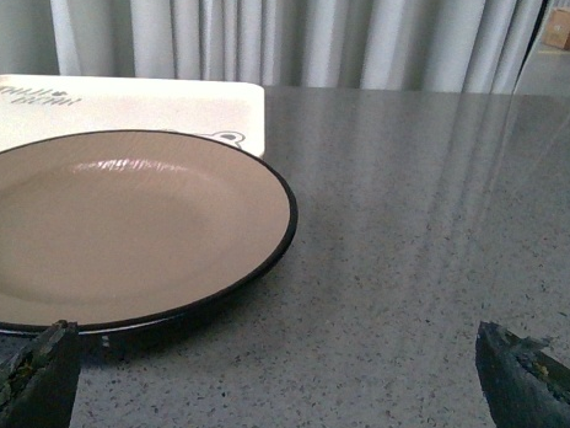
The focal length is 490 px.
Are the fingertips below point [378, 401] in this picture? no
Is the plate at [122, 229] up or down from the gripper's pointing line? down
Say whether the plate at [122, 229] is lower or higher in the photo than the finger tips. higher
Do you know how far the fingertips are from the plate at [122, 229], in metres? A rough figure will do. 0.23 meters
